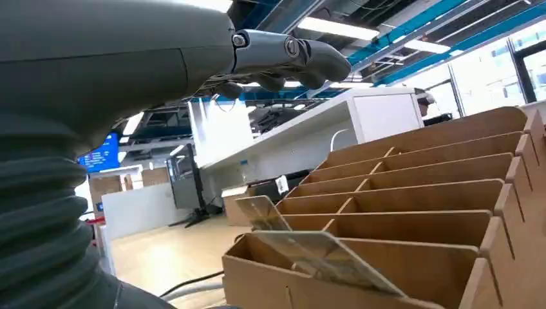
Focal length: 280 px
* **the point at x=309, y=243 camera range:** 11 centimetres
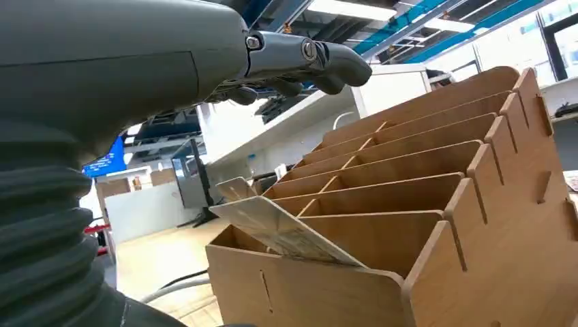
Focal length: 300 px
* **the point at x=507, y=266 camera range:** 12 centimetres
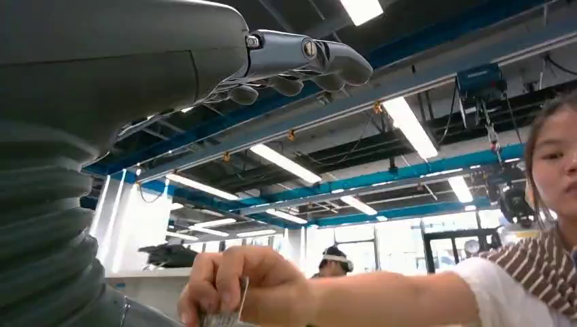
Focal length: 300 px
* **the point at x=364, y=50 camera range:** 248 centimetres
